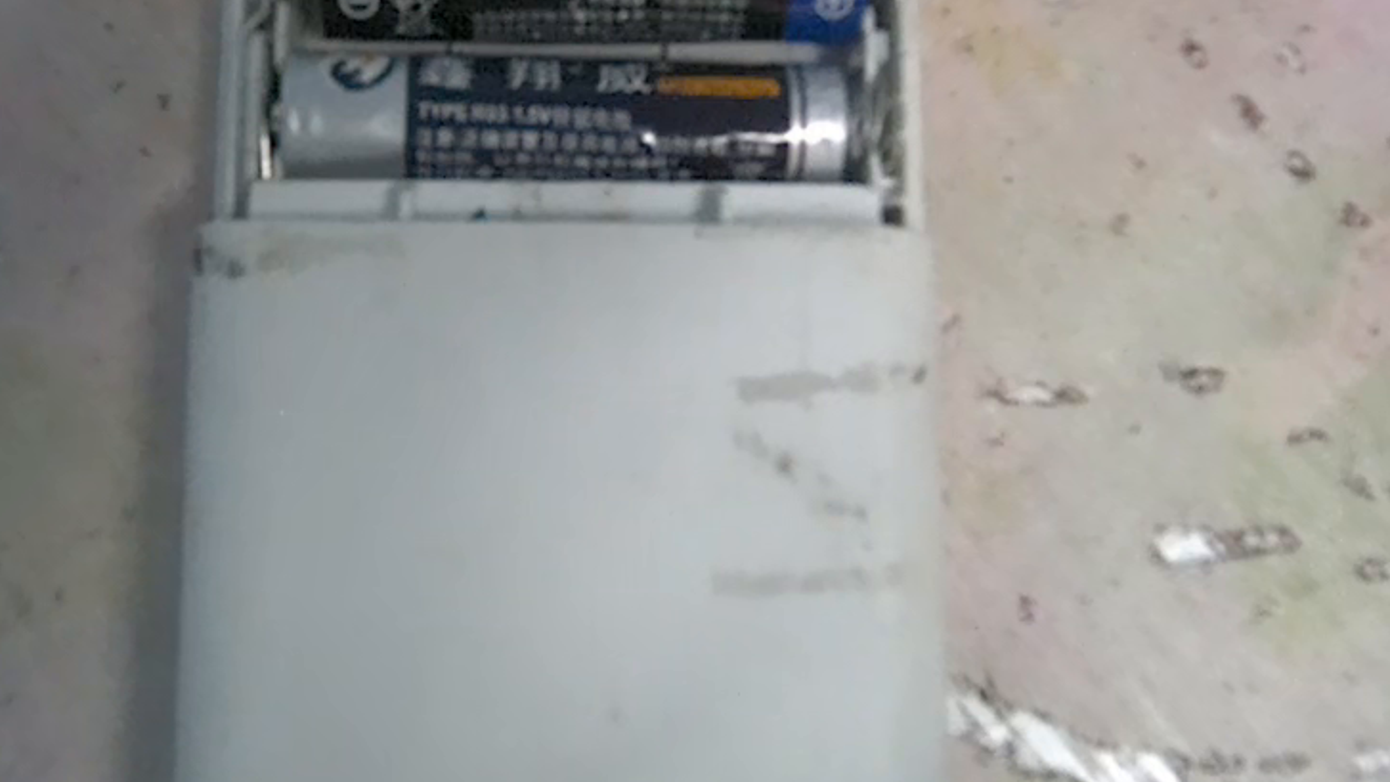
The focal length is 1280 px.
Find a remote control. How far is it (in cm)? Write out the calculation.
Pixel: (553, 591)
Edge pixels: (178, 574), (941, 579)
Apparent size = √((941 − 178)² + (579 − 574)²) = 763 px
Physical size ≈ 5.2 cm
Depth = focal length × physical size ÷ apparent size = 1280 × 5.2 ÷ 763 = 8.7 cm
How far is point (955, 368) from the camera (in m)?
0.10
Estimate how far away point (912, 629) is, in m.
0.09
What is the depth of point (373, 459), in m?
0.09
